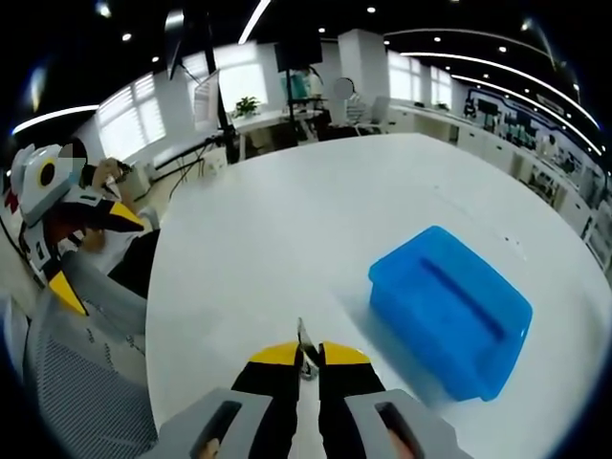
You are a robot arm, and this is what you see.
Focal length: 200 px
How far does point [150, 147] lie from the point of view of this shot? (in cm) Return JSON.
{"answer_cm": 273}
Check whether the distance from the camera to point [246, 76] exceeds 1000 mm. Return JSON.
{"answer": true}
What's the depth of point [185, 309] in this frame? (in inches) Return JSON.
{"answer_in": 8}
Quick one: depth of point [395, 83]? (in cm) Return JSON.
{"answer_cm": 324}
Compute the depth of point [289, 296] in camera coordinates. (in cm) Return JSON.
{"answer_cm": 22}
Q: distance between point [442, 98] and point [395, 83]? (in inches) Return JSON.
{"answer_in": 60}
